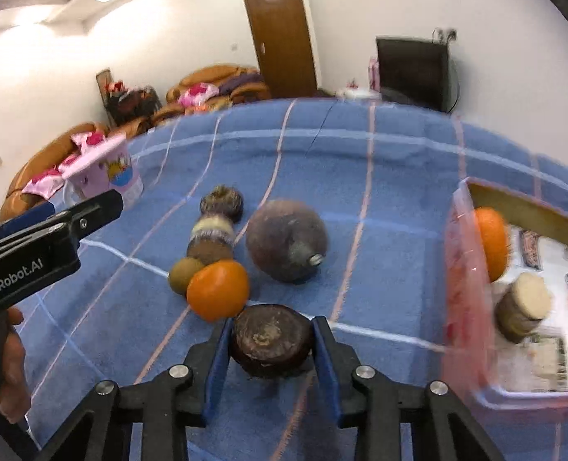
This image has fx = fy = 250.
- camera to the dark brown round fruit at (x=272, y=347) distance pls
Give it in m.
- 0.095 meters.
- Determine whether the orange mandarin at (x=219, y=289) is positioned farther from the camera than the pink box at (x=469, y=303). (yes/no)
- Yes.
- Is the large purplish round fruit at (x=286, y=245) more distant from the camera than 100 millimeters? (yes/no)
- Yes.
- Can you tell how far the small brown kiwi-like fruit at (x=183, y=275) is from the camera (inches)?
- 5.8 inches.
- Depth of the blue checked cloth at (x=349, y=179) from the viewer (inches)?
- 8.7 inches.
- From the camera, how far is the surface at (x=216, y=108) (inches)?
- 75.7 inches.
